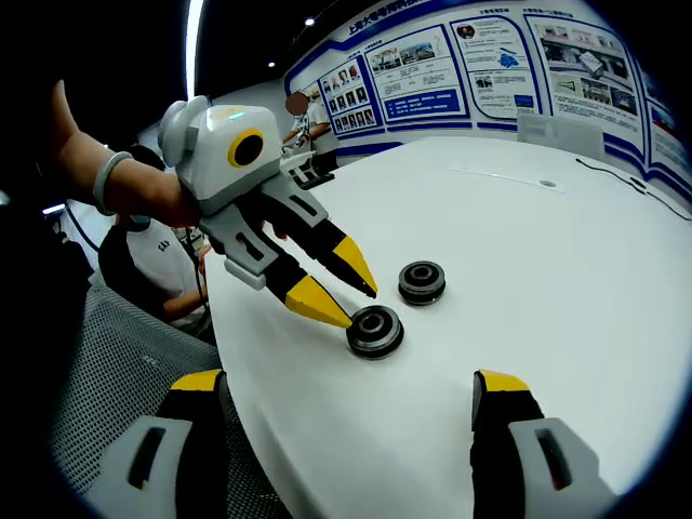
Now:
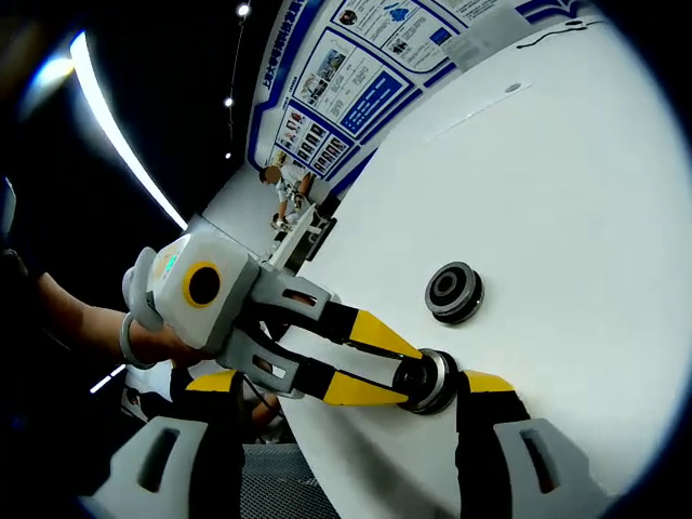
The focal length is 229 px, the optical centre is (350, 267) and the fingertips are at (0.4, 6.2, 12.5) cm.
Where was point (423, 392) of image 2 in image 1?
[367, 336]
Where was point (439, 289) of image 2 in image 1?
[415, 272]
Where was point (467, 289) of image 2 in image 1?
[436, 284]
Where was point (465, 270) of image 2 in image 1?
[439, 273]
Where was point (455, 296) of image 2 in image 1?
[423, 284]
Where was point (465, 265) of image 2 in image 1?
[441, 270]
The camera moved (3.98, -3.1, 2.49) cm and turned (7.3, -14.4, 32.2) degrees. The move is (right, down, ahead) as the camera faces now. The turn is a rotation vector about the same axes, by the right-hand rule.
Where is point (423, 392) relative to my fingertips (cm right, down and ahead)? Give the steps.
Same point in image 1: (367, 336)
Lens distortion: too large to triangulate
Depth ≈ 11.0 cm
Right of the camera ≈ 4.1 cm
Down from the camera ≈ 7.0 cm
Offset = (right, down, depth) − fingertips = (4.1, 7.0, 11.0) − (0.4, 6.2, 12.5) = (3.7, 0.8, -1.5) cm
Between the fingers? maybe
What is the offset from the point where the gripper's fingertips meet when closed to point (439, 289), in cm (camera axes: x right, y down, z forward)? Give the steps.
Same point in image 1: (415, 272)
Lens distortion: small
Corrected for the turn = (415, 272) rotated by (-7.3, 14.4, -32.2) degrees = (480, 246)
Shift in y = 246 − 289 = -43 px
Pixels from centre = 246 − 267 = -21 px
Depth = (focal length × move down − pixels from centre × move ahead) / shift = (229 × (-3.1) − (-21) × 2.49) / (-43) = (-709.9 − (-52.29)) / (-43) = -657.61 / (-43) = 15.3 cm
Right of the camera ≈ 6.3 cm
Down from the camera ≈ 1.5 cm
Offset = (right, down, depth) − fingertips = (6.3, 1.5, 15.3) − (0.4, 6.2, 12.5) = (5.9, -4.7, 2.8) cm
Between the fingers? no
